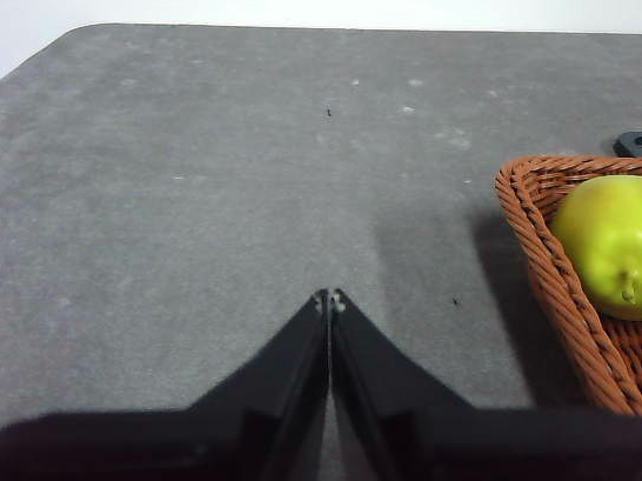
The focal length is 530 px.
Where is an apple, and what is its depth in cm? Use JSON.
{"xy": [624, 228], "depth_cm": 23.5}
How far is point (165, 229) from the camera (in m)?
0.348
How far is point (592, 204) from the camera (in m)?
0.253
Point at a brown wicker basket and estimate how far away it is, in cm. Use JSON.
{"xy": [615, 358], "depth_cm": 18.8}
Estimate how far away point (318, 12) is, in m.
0.713
